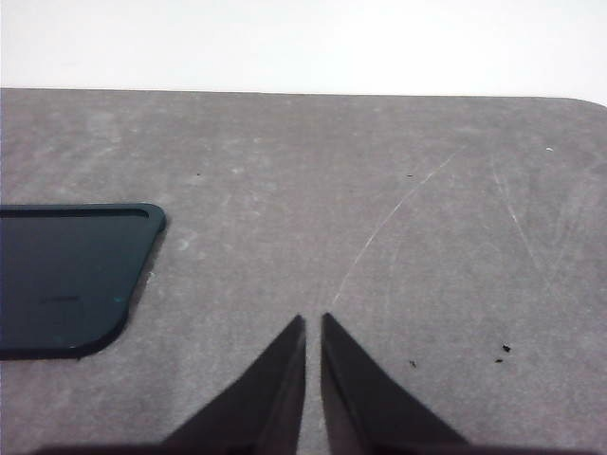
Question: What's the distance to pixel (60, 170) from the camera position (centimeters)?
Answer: Approximately 44.2 cm.

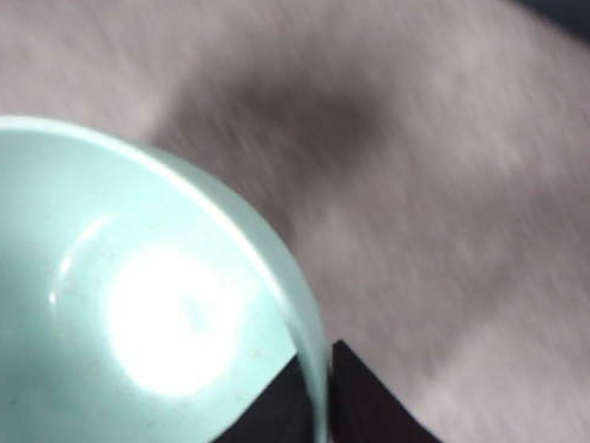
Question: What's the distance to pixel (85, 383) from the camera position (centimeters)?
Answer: Approximately 17.3 cm.

